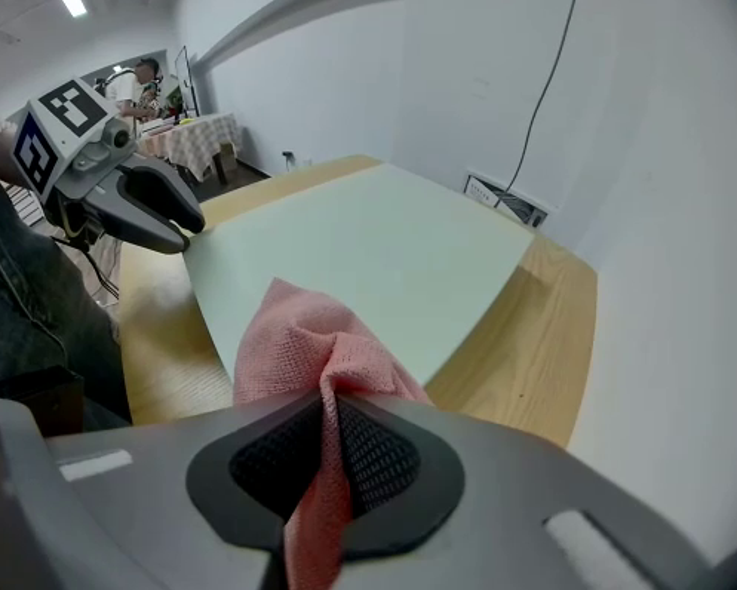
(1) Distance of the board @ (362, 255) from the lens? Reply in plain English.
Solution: Maybe 19.1 cm.
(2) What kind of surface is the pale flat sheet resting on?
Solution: It is resting on a light wooden table next to a white wall.
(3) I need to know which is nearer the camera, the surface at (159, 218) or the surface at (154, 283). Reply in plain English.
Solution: I'd say the surface at (159, 218).
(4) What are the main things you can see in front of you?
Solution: A pink cloth, a pale board, a wooden table and another gripper
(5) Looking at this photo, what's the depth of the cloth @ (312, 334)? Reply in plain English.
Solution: Looks like 11.6 cm.
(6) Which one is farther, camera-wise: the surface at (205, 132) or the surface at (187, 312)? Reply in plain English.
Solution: I'd go with the surface at (205, 132).
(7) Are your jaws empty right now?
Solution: No, they're holding something
